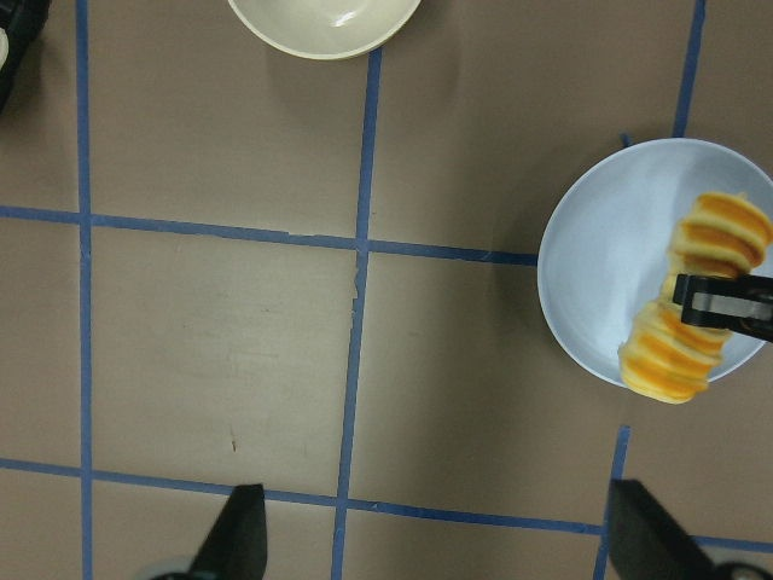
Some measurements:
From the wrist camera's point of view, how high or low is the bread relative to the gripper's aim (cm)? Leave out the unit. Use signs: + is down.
-6.9
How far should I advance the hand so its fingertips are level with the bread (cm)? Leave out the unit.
20.2
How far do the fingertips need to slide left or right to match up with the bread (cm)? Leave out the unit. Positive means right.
19.5
